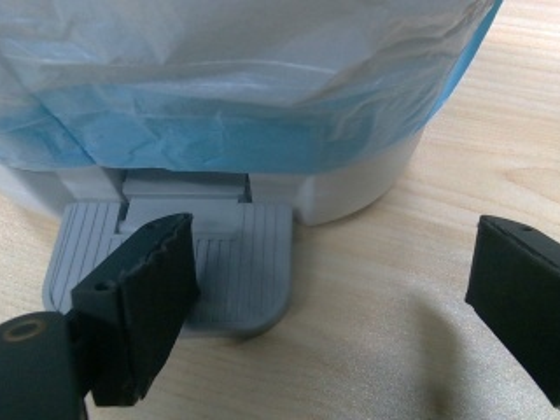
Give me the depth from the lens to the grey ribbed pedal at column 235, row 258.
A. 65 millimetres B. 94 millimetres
B
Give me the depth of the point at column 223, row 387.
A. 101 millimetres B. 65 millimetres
A
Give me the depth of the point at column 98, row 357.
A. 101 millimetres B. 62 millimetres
B
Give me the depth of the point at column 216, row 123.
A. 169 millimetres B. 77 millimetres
B
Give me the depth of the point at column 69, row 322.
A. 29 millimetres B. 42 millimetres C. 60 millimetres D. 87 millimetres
C
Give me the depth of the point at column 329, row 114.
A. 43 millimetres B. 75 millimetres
B
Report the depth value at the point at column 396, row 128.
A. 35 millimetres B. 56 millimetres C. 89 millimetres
C
